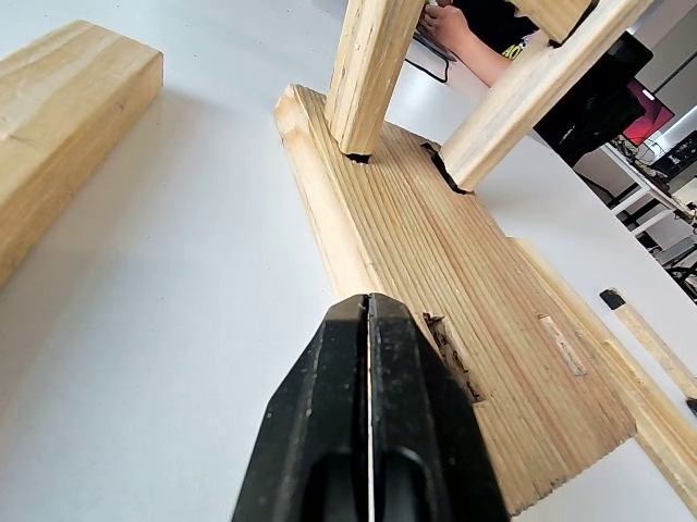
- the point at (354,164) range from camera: 18.0 centimeters.
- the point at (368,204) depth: 16.4 centimeters.
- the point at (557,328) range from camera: 18.2 centimeters.
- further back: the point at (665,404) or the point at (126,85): The point at (665,404).
